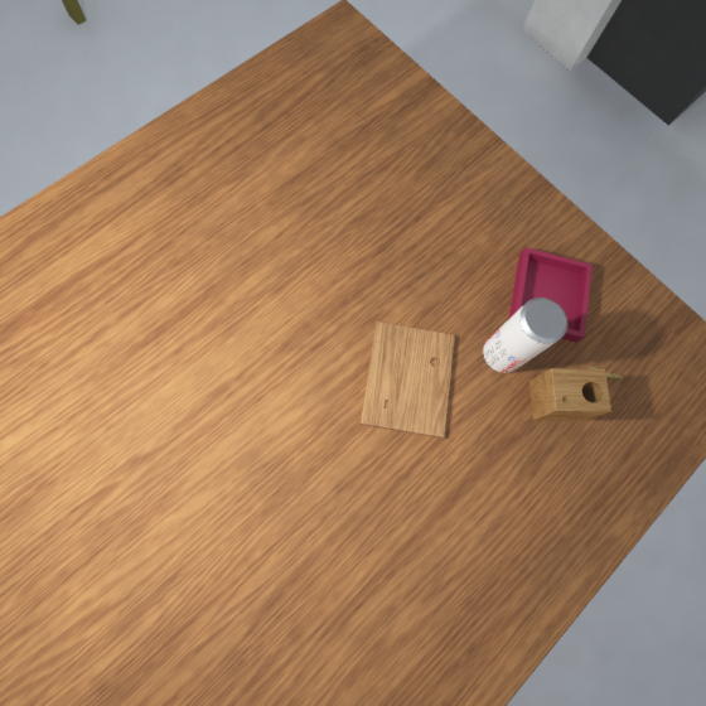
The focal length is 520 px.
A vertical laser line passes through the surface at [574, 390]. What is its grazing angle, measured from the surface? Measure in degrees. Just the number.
90
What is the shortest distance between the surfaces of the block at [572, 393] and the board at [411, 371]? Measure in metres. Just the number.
0.106
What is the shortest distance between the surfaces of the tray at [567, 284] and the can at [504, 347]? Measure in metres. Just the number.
0.017
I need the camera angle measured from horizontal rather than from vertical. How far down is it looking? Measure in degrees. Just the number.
73
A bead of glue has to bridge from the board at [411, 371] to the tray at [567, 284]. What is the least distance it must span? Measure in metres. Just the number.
0.078
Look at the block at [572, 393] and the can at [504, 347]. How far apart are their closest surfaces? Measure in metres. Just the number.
0.023
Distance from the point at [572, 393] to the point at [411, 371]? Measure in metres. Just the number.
0.193
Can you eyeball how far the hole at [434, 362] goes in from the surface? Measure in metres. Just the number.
0.005
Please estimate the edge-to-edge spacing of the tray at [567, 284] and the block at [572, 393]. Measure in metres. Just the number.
0.055
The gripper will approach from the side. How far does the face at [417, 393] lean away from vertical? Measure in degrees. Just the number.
90
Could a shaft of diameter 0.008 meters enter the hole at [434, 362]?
yep
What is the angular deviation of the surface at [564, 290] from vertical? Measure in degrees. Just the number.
90
